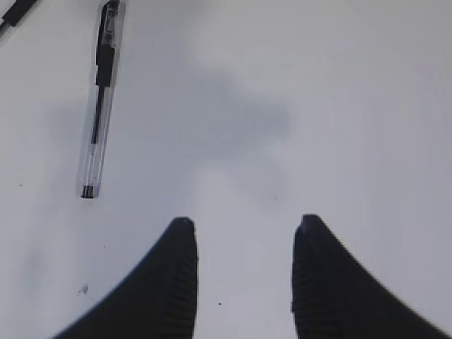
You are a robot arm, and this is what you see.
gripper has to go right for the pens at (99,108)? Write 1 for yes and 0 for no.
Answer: 0
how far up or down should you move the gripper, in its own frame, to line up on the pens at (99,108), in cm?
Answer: 6.0 centimeters down
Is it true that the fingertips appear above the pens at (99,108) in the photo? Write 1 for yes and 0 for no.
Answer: 0
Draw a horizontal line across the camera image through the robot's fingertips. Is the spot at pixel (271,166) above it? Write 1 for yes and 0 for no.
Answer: 1
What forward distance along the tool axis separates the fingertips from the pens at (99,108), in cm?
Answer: Approximately 23.4 centimeters
